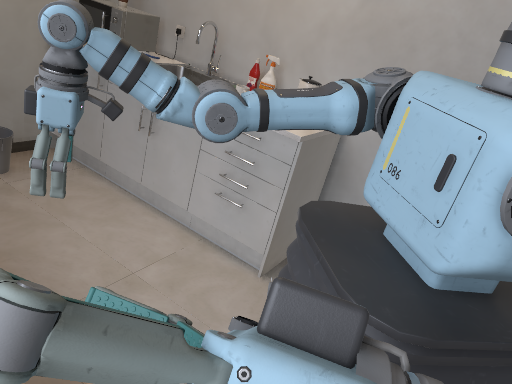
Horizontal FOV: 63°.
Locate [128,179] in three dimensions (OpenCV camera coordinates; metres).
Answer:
(-0.924, -0.091, 3.011)

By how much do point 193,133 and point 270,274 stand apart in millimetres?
980

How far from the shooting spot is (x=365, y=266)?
1.797 ft

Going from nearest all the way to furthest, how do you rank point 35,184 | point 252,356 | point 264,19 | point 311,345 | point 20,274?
point 252,356
point 311,345
point 35,184
point 20,274
point 264,19

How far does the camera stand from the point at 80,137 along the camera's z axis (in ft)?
10.140

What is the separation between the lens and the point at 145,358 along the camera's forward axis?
0.354 feet

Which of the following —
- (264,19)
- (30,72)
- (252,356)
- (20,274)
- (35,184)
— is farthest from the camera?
(30,72)

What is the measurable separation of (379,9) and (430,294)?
2.209 meters

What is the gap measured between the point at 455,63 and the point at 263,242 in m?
1.425

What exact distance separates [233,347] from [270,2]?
285.6cm

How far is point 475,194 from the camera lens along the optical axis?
44.2 centimetres

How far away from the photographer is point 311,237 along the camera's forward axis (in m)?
0.586

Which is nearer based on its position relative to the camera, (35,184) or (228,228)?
(35,184)

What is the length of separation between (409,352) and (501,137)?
24.7 centimetres

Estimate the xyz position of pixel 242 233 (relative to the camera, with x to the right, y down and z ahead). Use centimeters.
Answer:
(-8.1, 24.8, 248.4)

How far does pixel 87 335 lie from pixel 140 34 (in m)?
3.241

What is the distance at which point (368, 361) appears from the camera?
138mm

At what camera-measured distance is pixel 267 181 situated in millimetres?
2307

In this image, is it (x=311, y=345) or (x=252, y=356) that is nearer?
(x=252, y=356)

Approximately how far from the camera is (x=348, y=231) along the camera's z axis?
24.79 inches

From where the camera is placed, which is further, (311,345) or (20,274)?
(20,274)

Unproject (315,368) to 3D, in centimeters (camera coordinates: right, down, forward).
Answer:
(1.7, 5.1, 11.9)

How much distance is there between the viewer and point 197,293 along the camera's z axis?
2.223m
